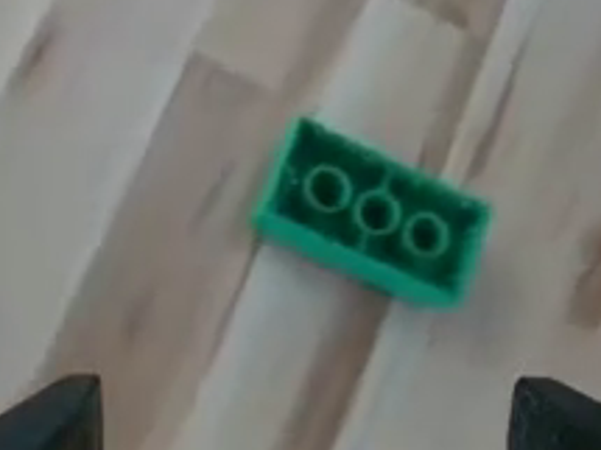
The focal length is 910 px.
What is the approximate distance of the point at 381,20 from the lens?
0.297 m

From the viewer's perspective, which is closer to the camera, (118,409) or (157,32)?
(118,409)

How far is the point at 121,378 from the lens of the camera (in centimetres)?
25.3

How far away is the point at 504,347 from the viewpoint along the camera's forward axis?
288 mm

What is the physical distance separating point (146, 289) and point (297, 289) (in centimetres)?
4.5

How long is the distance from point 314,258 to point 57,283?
75mm

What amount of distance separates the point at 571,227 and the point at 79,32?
0.168m

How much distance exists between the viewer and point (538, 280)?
0.296 m

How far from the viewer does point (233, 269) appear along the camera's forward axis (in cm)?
26.8

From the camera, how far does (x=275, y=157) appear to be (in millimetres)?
278

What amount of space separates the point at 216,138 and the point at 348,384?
0.275 feet

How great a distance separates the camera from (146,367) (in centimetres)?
25.5

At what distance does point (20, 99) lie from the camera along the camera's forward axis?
259 millimetres

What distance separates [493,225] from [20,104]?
15.1 centimetres

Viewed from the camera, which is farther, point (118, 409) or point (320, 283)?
point (320, 283)

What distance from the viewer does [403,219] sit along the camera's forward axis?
10.67 inches

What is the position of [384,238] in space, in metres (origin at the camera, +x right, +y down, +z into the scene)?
(0.024, 0.004, 0.268)

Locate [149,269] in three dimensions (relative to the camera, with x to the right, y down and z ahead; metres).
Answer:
(-0.044, 0.013, 0.261)

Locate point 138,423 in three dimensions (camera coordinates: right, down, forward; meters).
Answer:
(-0.046, 0.056, 0.252)

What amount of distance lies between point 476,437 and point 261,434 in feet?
0.224

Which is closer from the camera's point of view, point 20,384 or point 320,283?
point 20,384
